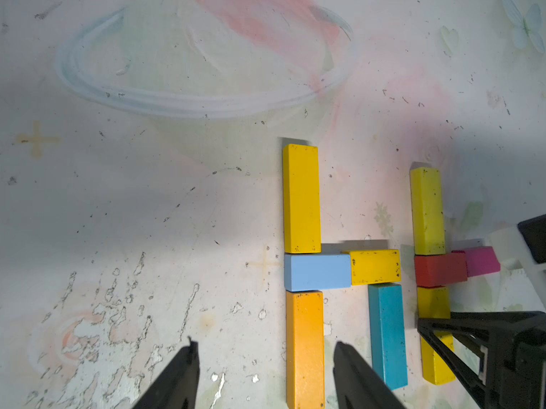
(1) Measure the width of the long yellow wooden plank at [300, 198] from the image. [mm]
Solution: Roughly 32 millimeters.
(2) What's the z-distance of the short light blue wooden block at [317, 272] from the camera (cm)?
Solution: 20.8 centimeters.
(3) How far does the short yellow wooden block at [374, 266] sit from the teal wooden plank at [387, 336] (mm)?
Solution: My estimate is 63 millimeters.
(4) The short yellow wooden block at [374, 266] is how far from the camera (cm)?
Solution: Its depth is about 22.8 centimeters.
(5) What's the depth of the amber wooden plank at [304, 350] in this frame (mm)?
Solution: The camera is 200 millimeters from the amber wooden plank at [304, 350].
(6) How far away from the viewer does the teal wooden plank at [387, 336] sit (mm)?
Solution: That's 228 millimeters.
